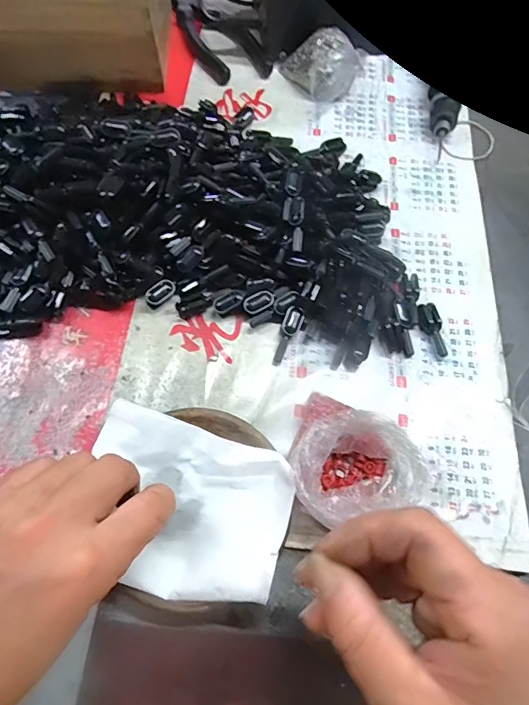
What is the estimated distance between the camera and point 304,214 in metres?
0.331

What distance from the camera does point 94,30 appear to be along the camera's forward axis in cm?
38.1

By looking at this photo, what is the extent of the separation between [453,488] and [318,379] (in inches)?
4.37

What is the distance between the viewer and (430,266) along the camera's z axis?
1.161 feet

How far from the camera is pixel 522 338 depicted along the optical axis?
33.0 centimetres

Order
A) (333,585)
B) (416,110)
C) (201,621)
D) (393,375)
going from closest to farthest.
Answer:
(333,585) → (201,621) → (393,375) → (416,110)

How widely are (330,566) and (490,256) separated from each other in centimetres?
29.6

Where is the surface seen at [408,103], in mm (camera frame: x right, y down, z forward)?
(142, -247, 433)

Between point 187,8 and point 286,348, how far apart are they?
400mm

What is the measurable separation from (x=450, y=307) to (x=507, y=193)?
13.7cm

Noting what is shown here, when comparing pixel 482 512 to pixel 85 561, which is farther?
pixel 482 512

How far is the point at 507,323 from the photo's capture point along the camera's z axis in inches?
13.17

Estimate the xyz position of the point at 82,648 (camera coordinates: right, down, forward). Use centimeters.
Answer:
(-9.8, 16.0, 23.6)

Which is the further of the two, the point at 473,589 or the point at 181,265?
the point at 181,265

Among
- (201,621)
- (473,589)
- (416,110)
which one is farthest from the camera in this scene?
(416,110)

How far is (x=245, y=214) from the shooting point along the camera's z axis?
0.337m

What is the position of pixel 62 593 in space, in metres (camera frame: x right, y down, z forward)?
(-0.075, 0.090, 0.163)

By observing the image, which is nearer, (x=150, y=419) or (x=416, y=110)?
(x=150, y=419)

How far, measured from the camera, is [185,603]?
234 mm

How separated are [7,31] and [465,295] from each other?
1.457 feet

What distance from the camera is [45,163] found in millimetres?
319

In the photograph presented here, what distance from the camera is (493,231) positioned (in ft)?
1.209

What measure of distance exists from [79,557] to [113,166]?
0.861ft
